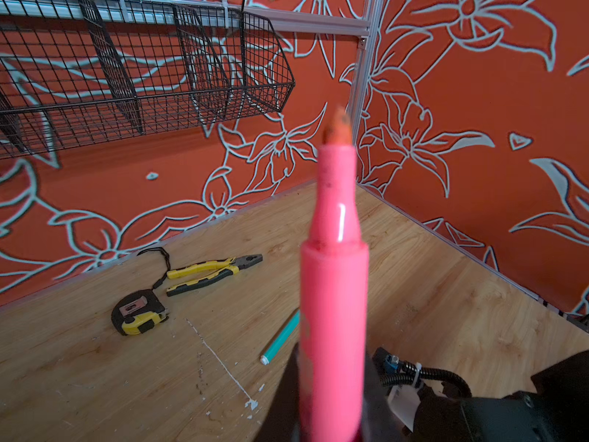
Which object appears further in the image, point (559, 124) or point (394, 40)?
point (394, 40)

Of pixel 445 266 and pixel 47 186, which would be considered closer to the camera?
pixel 47 186

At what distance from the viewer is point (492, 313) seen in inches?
18.08

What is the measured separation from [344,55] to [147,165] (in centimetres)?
54.3

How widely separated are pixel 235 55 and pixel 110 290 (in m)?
0.466

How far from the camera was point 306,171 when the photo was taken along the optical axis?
79.1 cm

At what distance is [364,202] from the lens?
2.360 feet

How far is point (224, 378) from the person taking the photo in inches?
15.17

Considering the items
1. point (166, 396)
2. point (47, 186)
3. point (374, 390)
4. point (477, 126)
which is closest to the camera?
point (374, 390)

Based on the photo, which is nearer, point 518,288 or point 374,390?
point 374,390

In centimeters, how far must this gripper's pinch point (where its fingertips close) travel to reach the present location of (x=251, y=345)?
36.1

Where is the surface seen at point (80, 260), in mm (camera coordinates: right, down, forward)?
(-400, 69, 525)

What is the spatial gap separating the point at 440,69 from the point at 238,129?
49.5 cm

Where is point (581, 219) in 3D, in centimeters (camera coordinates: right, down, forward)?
(58.4, -0.2, 43.7)

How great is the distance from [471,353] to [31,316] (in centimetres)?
73.1

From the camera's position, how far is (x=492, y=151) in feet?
1.700

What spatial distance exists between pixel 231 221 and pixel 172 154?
0.190 meters

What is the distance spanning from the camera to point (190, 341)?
1.393 ft

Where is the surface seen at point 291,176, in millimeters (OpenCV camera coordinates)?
(-6, -129, 763)

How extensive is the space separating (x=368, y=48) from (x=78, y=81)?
2.090 ft

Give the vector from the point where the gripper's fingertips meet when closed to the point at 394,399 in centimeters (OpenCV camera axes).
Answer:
(9.7, 13.1, 16.5)

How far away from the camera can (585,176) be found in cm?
41.0

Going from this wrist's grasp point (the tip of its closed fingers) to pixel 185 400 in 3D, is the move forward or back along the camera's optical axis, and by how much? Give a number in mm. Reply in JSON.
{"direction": "forward", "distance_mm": 271}

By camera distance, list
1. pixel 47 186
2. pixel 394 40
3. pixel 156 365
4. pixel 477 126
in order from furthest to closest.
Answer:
pixel 394 40 > pixel 477 126 > pixel 47 186 > pixel 156 365

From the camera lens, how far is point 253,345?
420 millimetres

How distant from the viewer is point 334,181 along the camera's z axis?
0.052 meters

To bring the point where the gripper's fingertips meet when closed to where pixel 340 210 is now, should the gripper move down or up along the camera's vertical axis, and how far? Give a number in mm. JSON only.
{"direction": "up", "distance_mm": 50}
